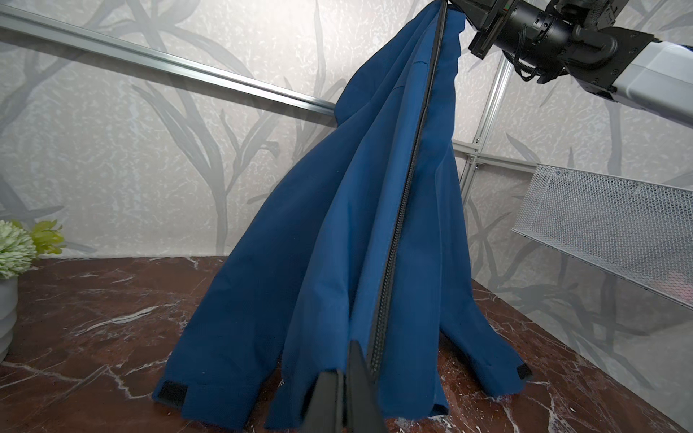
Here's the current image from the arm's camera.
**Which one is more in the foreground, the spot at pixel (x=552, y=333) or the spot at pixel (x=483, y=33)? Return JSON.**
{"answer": "spot at pixel (x=483, y=33)"}

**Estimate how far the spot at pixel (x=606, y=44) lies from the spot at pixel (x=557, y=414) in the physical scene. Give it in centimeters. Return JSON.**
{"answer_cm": 51.7}

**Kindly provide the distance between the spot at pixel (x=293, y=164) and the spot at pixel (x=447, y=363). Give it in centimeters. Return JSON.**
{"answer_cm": 54.5}

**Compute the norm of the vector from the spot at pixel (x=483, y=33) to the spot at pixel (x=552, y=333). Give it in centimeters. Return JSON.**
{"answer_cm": 73.2}

